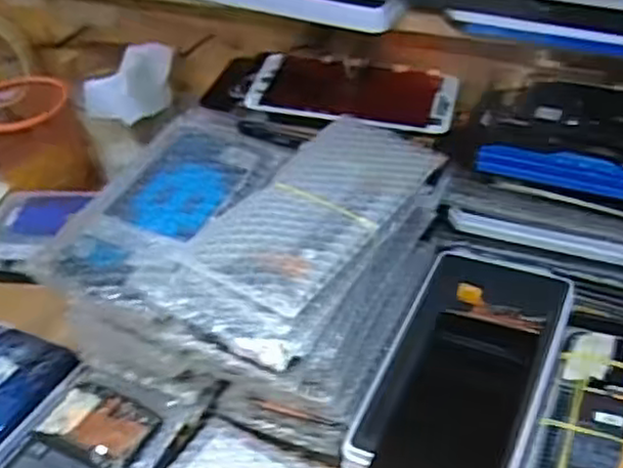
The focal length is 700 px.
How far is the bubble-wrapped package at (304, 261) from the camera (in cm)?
42.2
